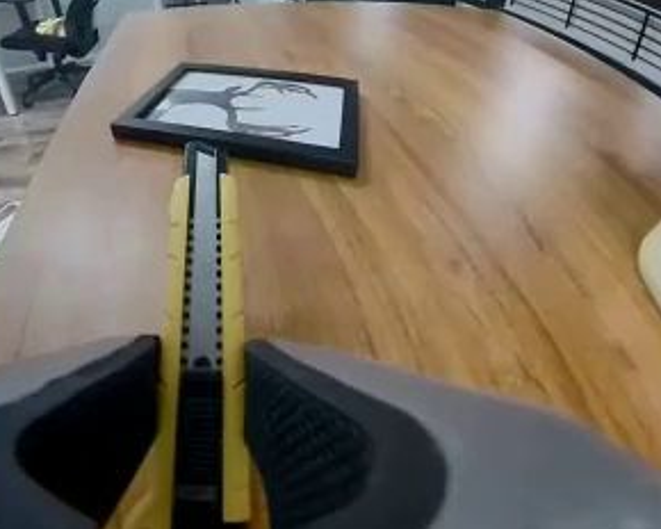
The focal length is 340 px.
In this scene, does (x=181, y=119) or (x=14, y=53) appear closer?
(x=181, y=119)

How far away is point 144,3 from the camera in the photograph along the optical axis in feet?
6.25

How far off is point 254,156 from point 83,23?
2.09 metres

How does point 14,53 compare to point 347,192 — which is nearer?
point 347,192

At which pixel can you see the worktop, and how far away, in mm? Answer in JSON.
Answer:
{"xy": [486, 210], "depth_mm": 255}

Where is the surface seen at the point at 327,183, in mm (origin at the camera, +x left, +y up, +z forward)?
(1, 56, 245)

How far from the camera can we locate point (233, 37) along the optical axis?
43.2 centimetres

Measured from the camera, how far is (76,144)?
221 mm

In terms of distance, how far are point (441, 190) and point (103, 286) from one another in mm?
234

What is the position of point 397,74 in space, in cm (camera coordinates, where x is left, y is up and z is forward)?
(-9.5, 22.3, 39.6)

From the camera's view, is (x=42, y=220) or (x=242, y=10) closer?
(x=42, y=220)

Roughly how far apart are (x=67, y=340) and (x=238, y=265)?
101mm

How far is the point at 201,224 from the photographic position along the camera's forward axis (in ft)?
0.39

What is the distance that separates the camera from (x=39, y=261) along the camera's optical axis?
15.5 cm

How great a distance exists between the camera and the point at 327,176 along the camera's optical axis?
249 mm

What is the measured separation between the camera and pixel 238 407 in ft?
0.37

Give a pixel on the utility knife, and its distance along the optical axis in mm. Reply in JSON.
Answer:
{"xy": [197, 256], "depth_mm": 117}

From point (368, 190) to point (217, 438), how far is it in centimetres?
18.6

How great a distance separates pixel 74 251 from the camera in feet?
0.54
